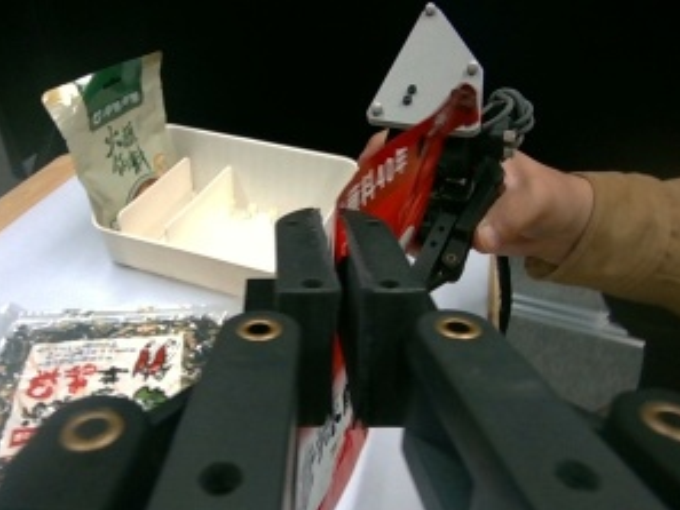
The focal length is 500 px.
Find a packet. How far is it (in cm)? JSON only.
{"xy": [104, 108], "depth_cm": 44.0}
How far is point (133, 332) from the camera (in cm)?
41.1
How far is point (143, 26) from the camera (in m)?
1.140
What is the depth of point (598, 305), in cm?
144.1
